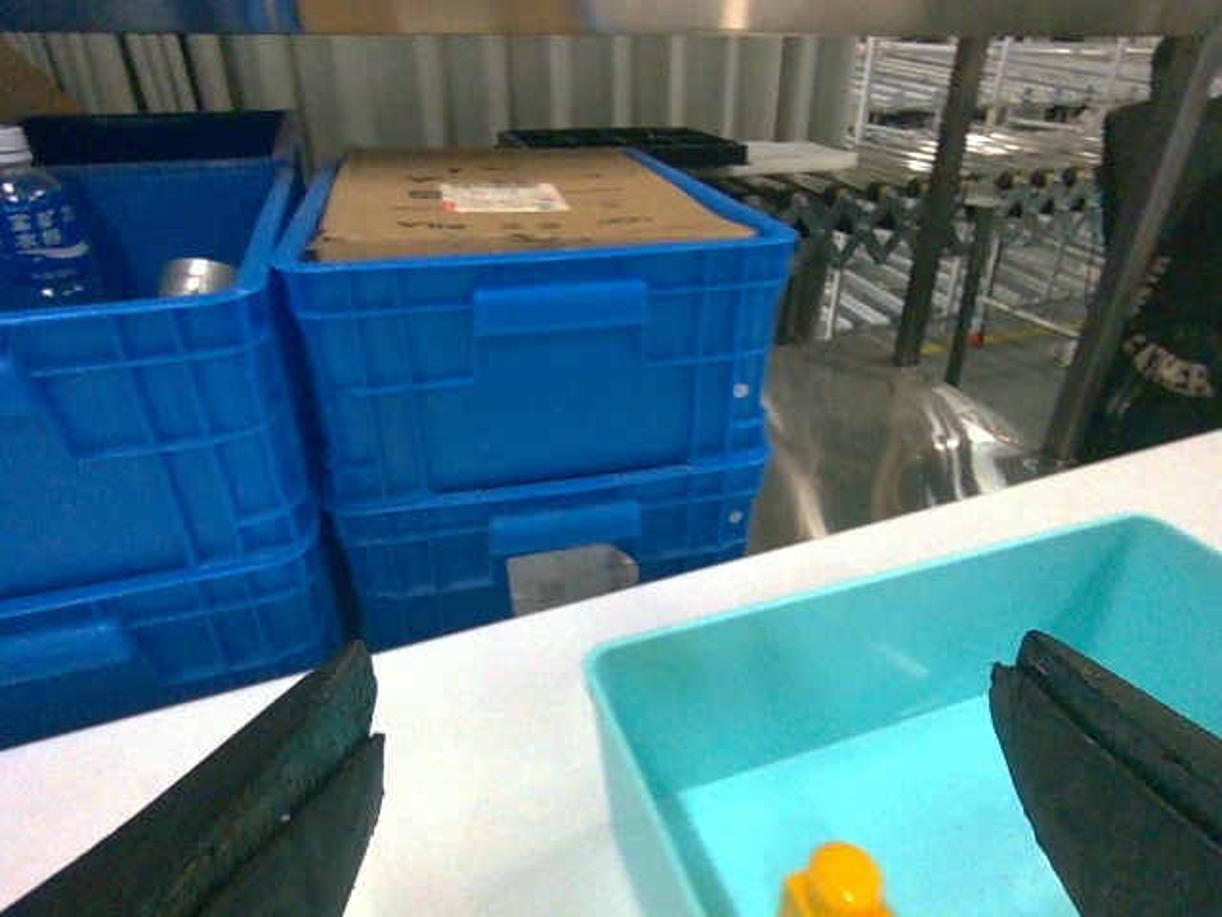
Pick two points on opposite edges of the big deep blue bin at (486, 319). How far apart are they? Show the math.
Actual size ≈ 29.6 cm
Edges: (307, 340), (781, 287)
Size in pixels = sqrt((781 - 307)^2 + (340 - 287)^2) = 477 px
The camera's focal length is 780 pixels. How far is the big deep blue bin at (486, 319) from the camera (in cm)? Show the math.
Distance = focal length * actual size / size in pixels = 780 * 29.6 / 477 = 48.4 cm
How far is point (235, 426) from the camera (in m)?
0.416
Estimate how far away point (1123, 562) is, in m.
0.412
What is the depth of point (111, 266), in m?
0.684
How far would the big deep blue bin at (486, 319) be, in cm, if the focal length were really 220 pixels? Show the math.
Distance = focal length * actual size / size in pixels = 220 * 29.6 / 477 = 13.7 cm
